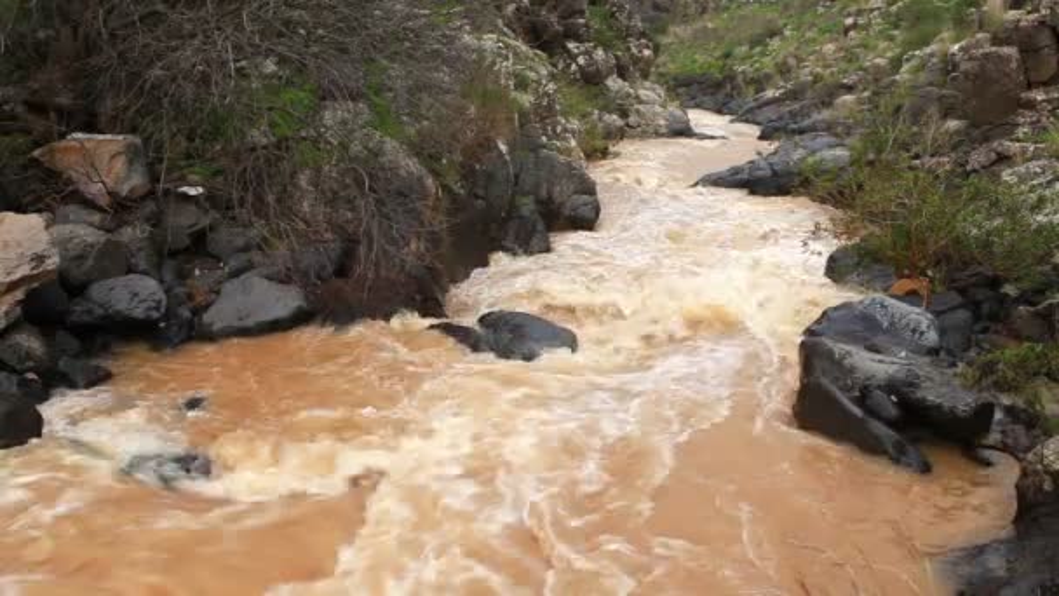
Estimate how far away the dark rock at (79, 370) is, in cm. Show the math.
Endpoints: (55, 372), (111, 372)
Actual size ~ 37.2 cm
Size in the image = 111 - 55 = 56 px
Focal length ~ 880 px
Depth = focal length * actual size / size in the image = 880 * 37.2 / 56 = 584.6 cm
